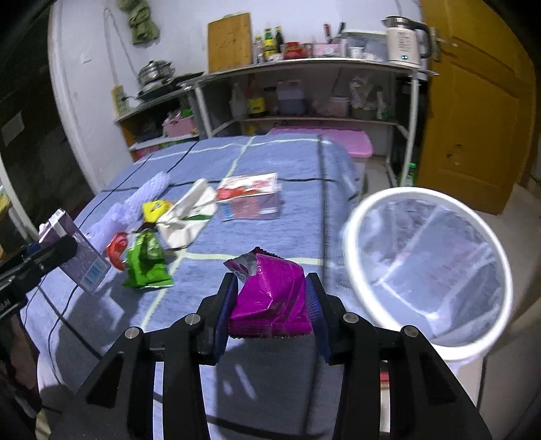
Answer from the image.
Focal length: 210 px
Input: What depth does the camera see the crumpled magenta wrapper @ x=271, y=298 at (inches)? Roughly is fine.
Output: Around 4 inches.
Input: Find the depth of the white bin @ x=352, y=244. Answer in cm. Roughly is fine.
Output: Around 20 centimetres.
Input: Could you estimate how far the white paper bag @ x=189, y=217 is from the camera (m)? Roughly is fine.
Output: Around 0.25 metres.
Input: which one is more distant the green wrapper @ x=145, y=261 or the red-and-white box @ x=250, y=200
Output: The red-and-white box.
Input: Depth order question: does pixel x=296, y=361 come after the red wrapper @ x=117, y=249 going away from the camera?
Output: Nope.
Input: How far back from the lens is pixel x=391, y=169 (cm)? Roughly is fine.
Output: Around 112 centimetres.
